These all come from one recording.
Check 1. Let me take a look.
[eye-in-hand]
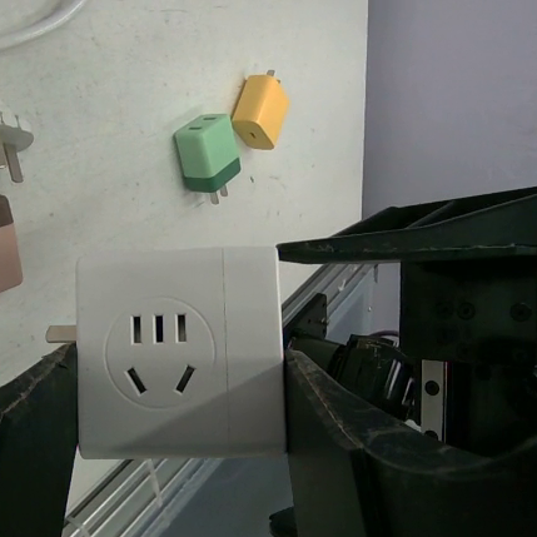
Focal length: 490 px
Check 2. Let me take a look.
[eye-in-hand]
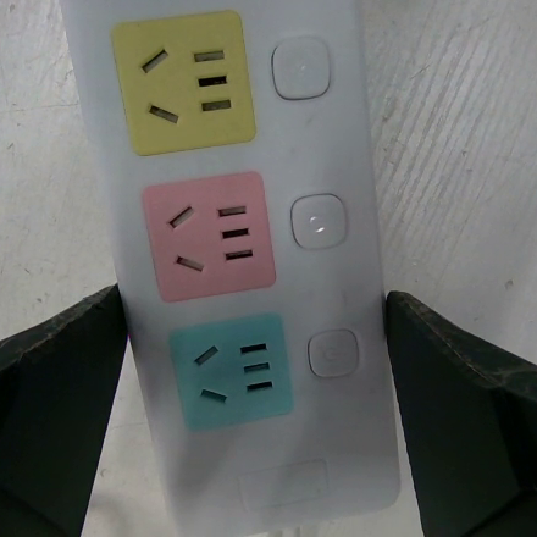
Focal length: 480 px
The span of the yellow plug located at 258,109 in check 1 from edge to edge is 42 mm.
